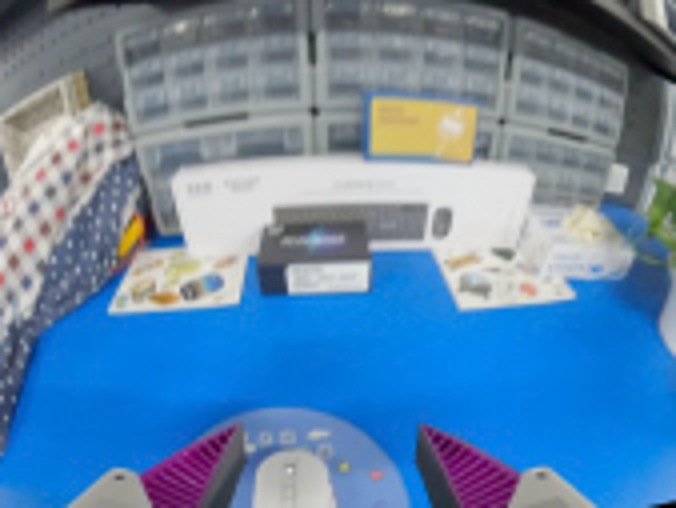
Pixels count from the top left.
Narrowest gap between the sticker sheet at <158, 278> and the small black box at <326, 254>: 3.5 cm
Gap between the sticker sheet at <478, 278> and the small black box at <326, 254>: 11.1 cm
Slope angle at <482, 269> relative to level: 1°
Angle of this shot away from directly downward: 54°
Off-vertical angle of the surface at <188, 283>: 88°
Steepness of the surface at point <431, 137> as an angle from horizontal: 89°
